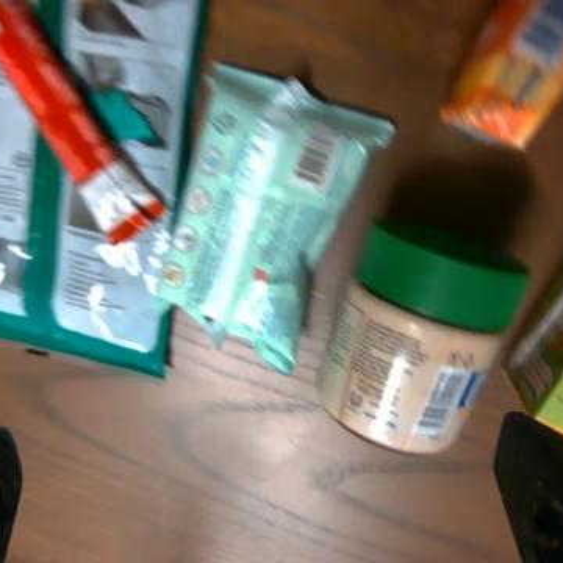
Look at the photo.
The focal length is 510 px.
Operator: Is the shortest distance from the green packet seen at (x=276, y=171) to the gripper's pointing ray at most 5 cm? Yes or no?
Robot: yes
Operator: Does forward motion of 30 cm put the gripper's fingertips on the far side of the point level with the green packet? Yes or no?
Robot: yes
